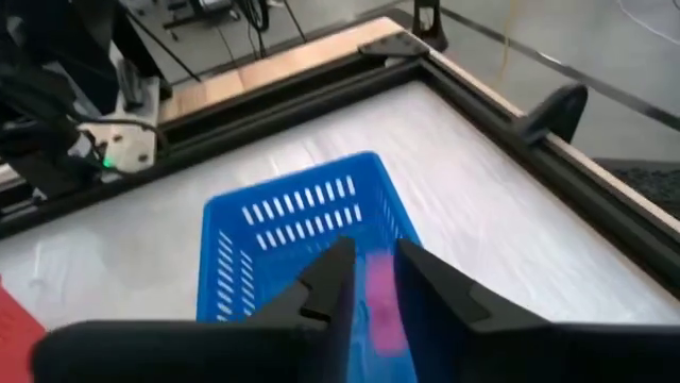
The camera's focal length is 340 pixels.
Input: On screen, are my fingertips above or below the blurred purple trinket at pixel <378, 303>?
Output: The fingertips appear above the blurred purple trinket at pixel <378, 303> in the picture.
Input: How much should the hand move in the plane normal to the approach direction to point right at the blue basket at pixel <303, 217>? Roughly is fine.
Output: The gripper should go 4 cm left and 5 cm down.
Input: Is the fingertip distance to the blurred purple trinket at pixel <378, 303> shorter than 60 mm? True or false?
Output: false
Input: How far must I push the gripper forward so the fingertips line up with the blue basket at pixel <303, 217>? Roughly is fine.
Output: 13 cm or so.
